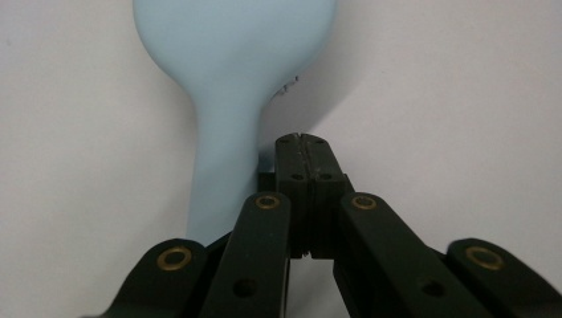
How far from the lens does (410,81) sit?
0.417ft

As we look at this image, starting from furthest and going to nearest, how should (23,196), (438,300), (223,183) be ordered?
(23,196), (223,183), (438,300)

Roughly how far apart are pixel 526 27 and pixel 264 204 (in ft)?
0.493

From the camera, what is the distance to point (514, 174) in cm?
11.8

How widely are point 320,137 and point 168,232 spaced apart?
73 millimetres

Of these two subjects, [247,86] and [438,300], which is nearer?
[438,300]

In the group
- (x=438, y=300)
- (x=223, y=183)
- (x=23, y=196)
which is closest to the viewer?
(x=438, y=300)

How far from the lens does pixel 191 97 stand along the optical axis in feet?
0.317

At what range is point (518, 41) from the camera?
13.1 cm

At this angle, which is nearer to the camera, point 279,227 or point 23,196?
point 279,227

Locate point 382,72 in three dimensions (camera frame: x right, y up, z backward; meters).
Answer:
(0.045, 0.039, -0.128)

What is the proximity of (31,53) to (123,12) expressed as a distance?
4.6cm

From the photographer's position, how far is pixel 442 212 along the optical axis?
4.54 inches

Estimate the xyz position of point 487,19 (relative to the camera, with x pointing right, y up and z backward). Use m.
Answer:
(0.097, 0.066, -0.134)

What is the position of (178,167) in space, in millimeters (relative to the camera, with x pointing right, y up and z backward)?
(-43, -3, -120)

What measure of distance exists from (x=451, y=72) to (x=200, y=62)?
0.108 m

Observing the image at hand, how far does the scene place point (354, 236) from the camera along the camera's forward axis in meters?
0.066

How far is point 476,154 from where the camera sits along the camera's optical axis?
0.394ft

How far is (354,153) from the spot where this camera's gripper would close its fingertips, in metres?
0.024

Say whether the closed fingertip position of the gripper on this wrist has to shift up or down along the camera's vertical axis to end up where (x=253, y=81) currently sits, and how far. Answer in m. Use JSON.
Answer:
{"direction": "up", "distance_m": 0.033}

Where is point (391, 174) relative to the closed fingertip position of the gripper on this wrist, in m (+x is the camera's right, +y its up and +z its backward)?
(0.036, 0.001, -0.005)

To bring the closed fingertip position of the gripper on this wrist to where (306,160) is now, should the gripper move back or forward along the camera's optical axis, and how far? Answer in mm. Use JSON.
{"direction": "back", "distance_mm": 22}

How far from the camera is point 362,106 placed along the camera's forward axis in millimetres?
125

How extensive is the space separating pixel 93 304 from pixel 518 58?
0.207 metres

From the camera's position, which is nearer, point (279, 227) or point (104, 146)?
point (279, 227)

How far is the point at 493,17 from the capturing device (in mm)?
134
